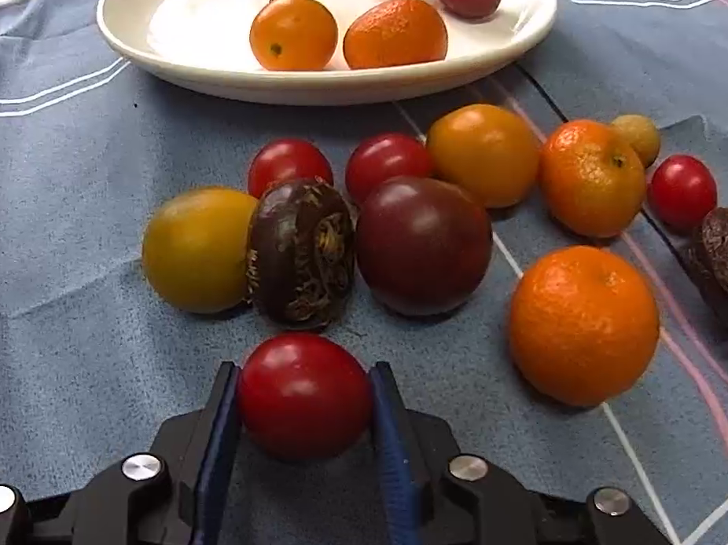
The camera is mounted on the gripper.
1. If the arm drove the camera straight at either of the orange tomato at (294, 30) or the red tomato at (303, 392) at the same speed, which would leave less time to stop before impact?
the red tomato
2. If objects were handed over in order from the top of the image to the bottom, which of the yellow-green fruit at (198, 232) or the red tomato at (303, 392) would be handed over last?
the red tomato
